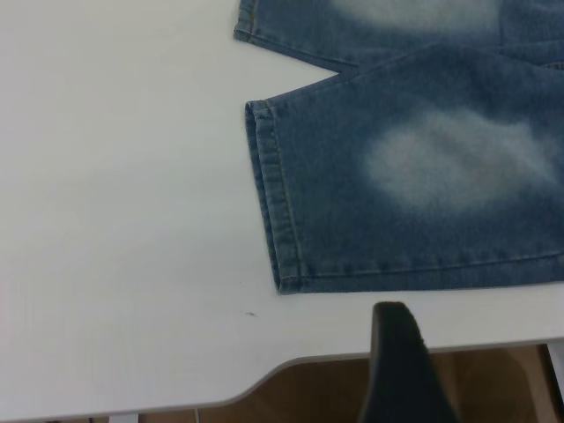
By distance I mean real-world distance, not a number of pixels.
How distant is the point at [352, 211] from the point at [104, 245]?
They're about 18.7 centimeters apart.
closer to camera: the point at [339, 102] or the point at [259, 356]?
The point at [259, 356] is closer to the camera.
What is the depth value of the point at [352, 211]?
It's roughly 41.6 centimeters from the lens.
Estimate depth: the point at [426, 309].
Depth: 39.1 centimeters.
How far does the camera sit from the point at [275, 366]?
Depth: 36.7 centimeters.
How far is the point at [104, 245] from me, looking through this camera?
The point at [104, 245] sits about 39.7 centimeters away.
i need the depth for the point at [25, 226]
Its depth is about 39.4 centimeters.
